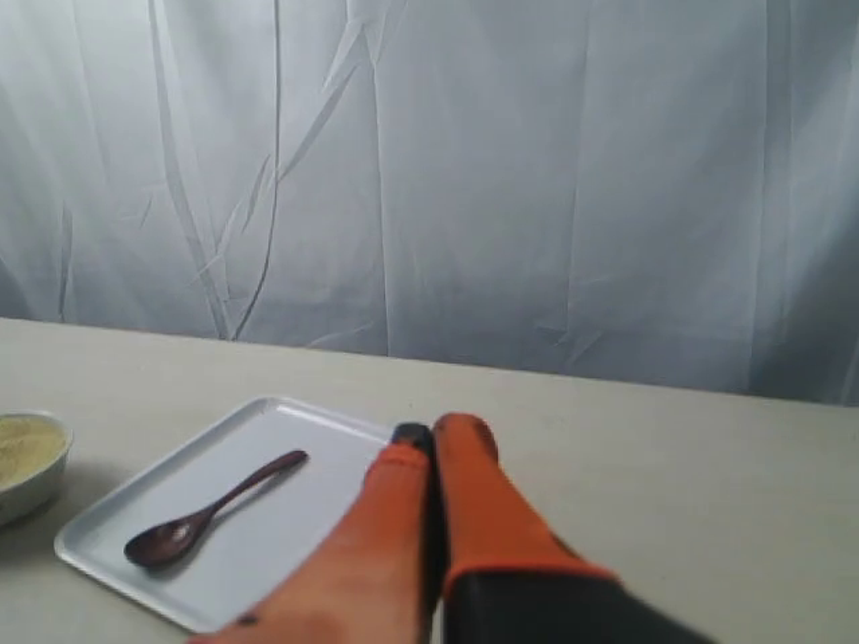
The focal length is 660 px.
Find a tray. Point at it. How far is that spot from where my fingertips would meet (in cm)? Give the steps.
Where the fingertips would meet: pixel (436, 480), depth: about 12.0 cm
Tray: pixel (258, 544), depth: about 52.0 cm
Ahead = object depth - fingertip depth = 52.0 - 12.0 = 40.0 cm
Right of the fingertips: about -13.4 cm
Down from the fingertips: about 16.1 cm
Distance = sqrt(ahead^2 + right^2 + down^2) = sqrt(40.0^2 + (-13.4)^2 + 16.1^2) = 45.2 cm
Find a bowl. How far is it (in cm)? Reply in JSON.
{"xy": [34, 439], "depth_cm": 57.7}
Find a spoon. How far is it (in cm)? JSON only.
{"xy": [159, 546], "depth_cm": 50.4}
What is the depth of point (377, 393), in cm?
72.6
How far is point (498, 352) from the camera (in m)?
0.892
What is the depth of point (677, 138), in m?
0.732
